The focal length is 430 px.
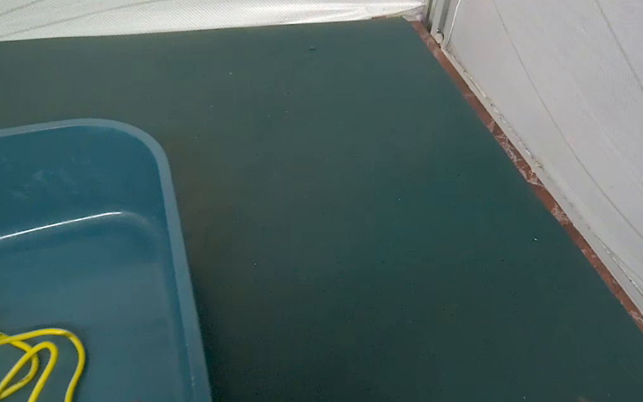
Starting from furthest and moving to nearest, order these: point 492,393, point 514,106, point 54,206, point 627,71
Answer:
point 514,106 > point 627,71 > point 54,206 > point 492,393

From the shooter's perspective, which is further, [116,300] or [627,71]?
[627,71]

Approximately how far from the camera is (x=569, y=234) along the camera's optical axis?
0.291m

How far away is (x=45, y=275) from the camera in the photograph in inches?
10.06

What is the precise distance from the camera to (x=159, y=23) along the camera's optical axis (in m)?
0.455

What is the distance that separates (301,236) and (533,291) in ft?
0.497

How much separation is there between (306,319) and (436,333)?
0.245 ft

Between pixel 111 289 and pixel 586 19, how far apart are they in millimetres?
379

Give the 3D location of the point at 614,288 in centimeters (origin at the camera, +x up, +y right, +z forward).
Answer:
(-5.3, 19.1, 26.4)

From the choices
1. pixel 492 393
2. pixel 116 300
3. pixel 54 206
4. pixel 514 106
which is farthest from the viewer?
pixel 514 106

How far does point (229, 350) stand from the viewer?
234 millimetres

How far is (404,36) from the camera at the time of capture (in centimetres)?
45.3

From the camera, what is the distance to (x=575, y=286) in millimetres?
264

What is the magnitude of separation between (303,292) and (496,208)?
15.3 centimetres

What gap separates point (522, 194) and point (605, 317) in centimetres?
9.8

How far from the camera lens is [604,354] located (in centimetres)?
23.7

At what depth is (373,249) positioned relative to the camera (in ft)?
0.912

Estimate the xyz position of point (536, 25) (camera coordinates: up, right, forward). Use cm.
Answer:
(15.1, 19.9, 37.2)

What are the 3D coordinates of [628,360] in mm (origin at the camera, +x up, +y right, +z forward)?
(-86, 177, 235)

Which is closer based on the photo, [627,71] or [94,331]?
[94,331]

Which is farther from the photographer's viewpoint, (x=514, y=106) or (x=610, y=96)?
(x=514, y=106)

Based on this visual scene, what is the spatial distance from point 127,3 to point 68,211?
0.828 feet

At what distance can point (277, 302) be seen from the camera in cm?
25.3
